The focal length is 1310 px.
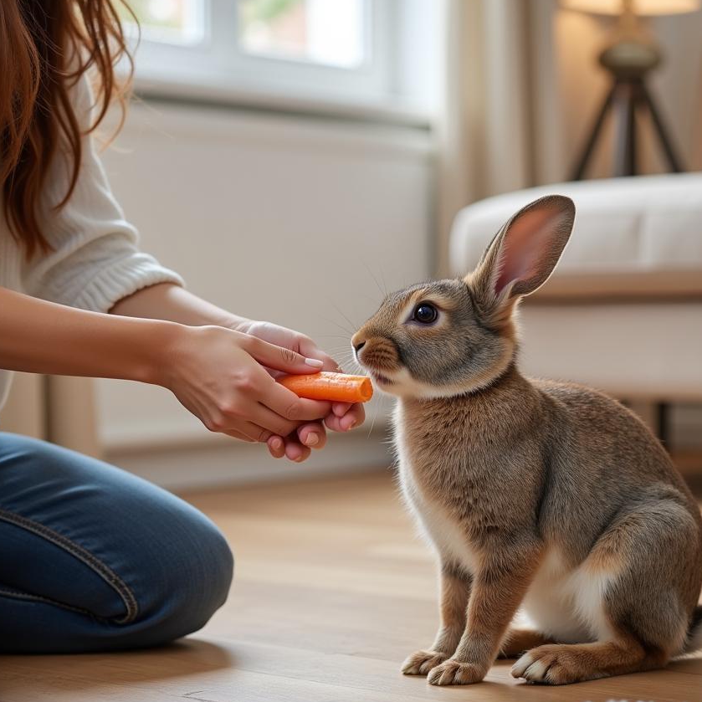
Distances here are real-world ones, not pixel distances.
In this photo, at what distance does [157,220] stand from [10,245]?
131 centimetres

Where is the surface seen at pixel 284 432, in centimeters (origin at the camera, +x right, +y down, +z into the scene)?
(-7, 8, 136)

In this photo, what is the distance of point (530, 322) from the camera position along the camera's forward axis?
3.00 m

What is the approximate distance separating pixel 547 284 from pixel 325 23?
131 cm

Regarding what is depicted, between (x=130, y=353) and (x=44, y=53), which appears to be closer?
(x=130, y=353)

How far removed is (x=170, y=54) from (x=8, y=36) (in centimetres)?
178

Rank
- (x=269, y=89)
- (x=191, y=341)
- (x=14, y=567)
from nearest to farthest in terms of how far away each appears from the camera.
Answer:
1. (x=191, y=341)
2. (x=14, y=567)
3. (x=269, y=89)

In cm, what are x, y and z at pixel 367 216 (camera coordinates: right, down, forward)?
(4, -36, 351)

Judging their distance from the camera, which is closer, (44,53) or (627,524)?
(627,524)

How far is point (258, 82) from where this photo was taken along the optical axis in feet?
10.6

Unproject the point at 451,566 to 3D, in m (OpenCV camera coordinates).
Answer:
(0.11, 0.24, 1.44)

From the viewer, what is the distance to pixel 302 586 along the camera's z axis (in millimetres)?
1962

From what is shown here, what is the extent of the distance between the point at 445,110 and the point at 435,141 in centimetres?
11

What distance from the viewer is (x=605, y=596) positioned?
1345 millimetres

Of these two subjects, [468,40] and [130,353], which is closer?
[130,353]

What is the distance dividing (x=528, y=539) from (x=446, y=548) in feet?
0.37

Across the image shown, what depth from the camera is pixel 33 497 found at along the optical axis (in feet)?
5.19

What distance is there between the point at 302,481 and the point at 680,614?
6.56 feet

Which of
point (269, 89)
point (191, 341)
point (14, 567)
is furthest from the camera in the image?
point (269, 89)

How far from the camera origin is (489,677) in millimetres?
1383

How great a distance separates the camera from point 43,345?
4.34 ft

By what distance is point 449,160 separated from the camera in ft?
11.9

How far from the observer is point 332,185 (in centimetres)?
340
